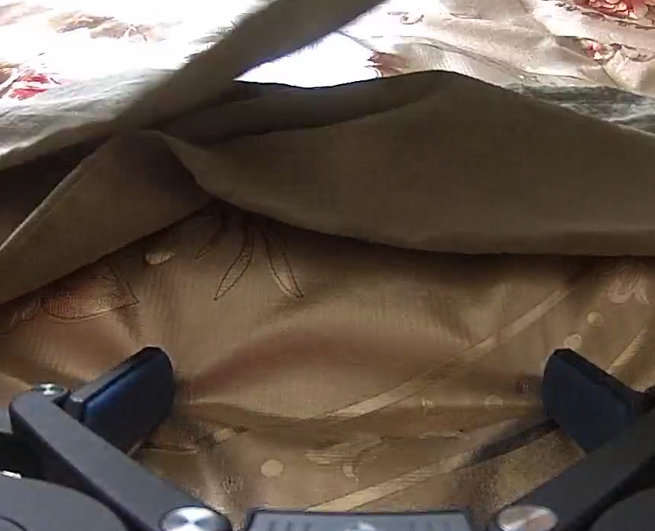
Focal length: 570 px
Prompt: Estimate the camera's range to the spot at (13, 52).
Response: 12 in

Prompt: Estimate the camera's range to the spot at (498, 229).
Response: 6 in

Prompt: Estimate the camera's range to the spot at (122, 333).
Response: 6 in

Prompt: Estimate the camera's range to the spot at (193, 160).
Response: 6 in

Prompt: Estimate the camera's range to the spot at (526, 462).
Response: 5 in

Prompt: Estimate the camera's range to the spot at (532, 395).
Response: 5 in

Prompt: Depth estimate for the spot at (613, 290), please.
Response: 6 in

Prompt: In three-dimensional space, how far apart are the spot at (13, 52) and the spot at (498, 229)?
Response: 13 in

